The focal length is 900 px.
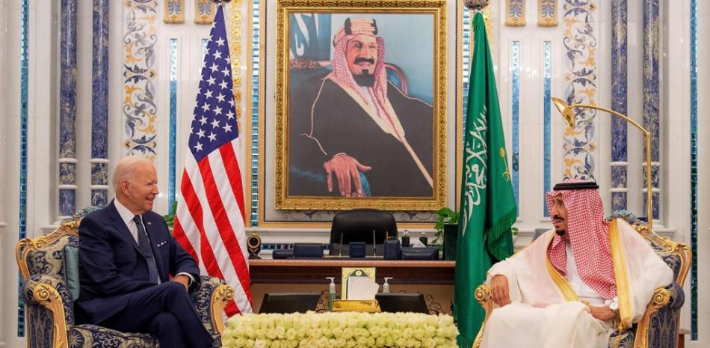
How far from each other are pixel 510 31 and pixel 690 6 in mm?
1463

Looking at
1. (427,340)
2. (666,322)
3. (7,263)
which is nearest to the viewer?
(427,340)

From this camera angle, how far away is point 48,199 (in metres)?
7.26

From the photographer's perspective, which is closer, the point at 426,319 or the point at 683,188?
the point at 426,319

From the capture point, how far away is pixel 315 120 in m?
7.79

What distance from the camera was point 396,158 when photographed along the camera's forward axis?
778 centimetres

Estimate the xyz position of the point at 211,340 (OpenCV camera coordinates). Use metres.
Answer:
(-0.74, 0.86, 4.63)

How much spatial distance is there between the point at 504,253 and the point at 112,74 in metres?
3.77

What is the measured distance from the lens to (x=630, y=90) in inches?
299

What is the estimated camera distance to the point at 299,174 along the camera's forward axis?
7777mm

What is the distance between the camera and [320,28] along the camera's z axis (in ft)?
25.6

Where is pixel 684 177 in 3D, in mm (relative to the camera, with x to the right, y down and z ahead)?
(2639, 30, 7184)

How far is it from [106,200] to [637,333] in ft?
15.3

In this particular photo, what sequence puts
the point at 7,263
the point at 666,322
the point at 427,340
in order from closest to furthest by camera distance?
the point at 427,340, the point at 666,322, the point at 7,263

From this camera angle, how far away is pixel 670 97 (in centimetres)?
720

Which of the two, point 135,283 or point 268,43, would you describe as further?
point 268,43

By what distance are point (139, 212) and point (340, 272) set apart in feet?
5.56

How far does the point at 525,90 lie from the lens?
773cm

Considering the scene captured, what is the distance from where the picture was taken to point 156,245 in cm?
495

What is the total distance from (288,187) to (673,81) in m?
3.29

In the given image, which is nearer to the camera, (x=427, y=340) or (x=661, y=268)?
(x=427, y=340)

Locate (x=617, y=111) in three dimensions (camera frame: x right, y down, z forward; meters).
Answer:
(2.18, -0.52, 7.45)

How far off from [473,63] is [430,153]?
59.4 inches
